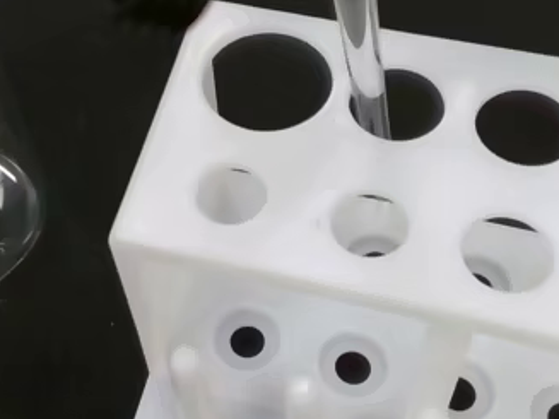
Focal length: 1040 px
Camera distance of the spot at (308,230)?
22.4 centimeters
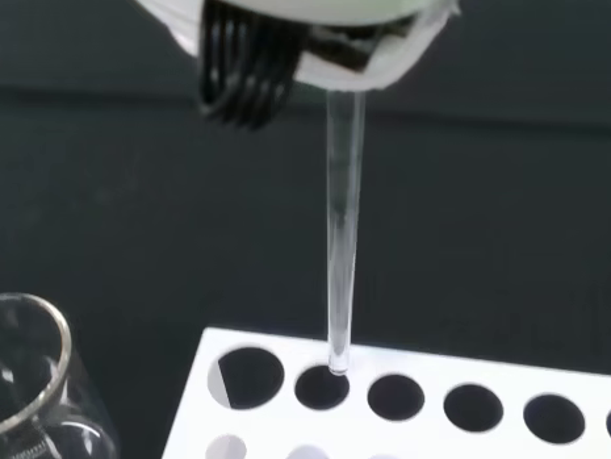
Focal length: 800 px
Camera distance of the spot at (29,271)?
48.3 centimeters
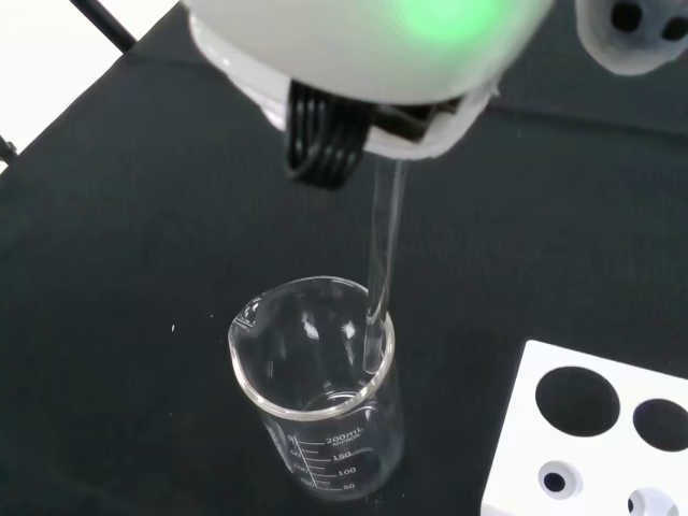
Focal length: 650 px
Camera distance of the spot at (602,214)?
42.1 centimeters
